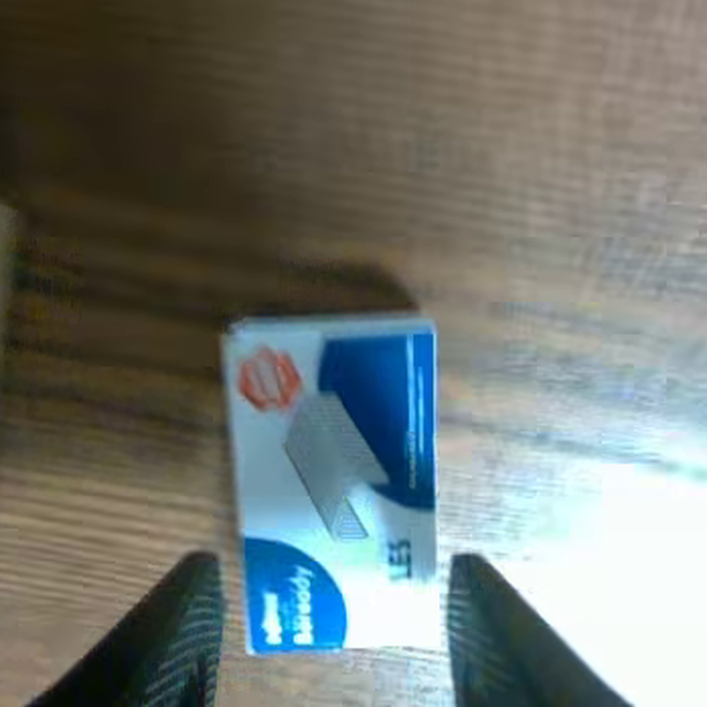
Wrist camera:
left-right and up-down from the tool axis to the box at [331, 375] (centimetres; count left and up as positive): (+0, +3)
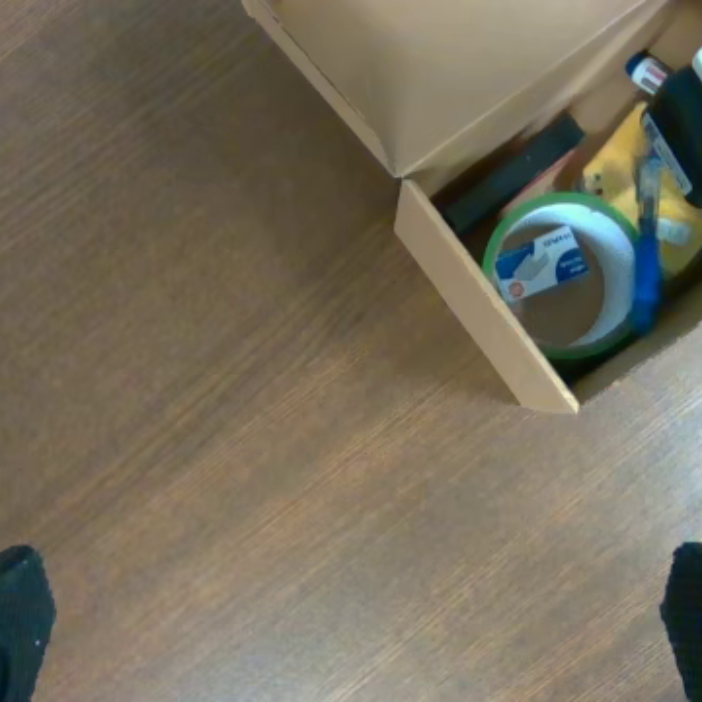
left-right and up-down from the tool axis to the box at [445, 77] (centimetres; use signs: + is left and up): (-4, +6)
